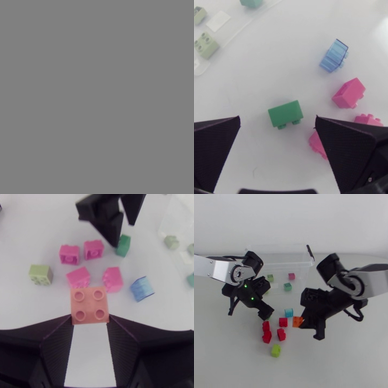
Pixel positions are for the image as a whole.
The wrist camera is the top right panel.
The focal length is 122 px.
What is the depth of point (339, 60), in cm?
12.3
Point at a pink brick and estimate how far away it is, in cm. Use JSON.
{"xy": [316, 145], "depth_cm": 11.1}
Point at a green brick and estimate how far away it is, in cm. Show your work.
Position in the image: (285, 114)
Edge pixels: (270, 120), (301, 110)
Size in the image = √((301 - 270)² + (120 - 110)²) = 33 px
Real size ≈ 3.2 cm
Depth = focal length × real size / size in the image = 122 × 3.2 / 33 = 11.8 cm
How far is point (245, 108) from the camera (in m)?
0.152
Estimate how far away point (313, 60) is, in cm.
15.7
